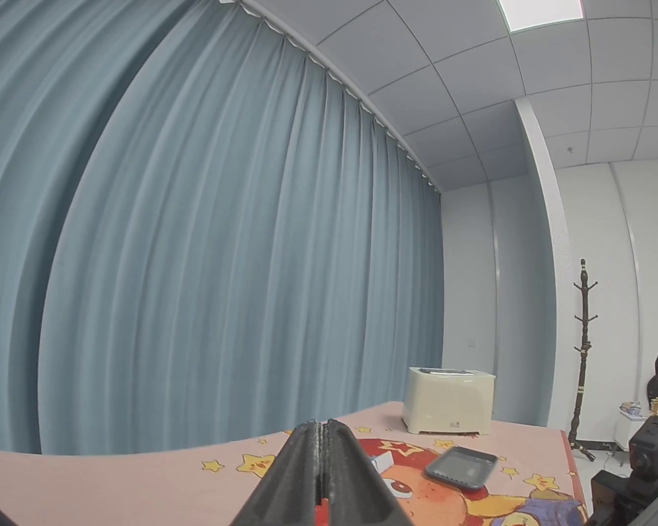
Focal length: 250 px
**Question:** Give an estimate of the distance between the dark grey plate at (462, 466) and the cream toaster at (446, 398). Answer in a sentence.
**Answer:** The direct distance between the dark grey plate at (462, 466) and the cream toaster at (446, 398) works out to 21.4 centimetres.

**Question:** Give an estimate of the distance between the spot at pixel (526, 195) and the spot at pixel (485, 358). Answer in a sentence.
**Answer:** The direct distance between the spot at pixel (526, 195) and the spot at pixel (485, 358) works out to 190.9 centimetres.

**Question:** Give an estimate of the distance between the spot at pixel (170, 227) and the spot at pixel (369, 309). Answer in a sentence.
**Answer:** The direct distance between the spot at pixel (170, 227) and the spot at pixel (369, 309) works out to 127.9 centimetres.

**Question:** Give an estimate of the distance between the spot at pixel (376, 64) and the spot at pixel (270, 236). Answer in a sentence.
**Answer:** The direct distance between the spot at pixel (376, 64) and the spot at pixel (270, 236) works out to 160.7 centimetres.

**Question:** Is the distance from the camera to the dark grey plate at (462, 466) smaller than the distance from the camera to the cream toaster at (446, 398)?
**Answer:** yes

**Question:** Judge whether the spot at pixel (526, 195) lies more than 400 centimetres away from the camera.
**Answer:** no

